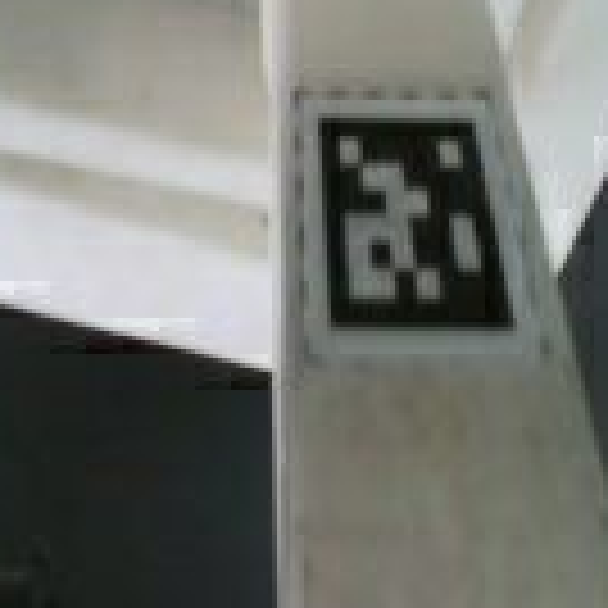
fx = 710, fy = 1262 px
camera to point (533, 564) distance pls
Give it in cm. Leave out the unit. 6.6
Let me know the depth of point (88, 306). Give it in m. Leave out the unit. 0.149
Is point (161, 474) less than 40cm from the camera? yes
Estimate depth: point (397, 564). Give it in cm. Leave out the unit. 6.5
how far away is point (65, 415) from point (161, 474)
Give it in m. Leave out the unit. 0.032
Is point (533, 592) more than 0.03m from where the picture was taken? yes
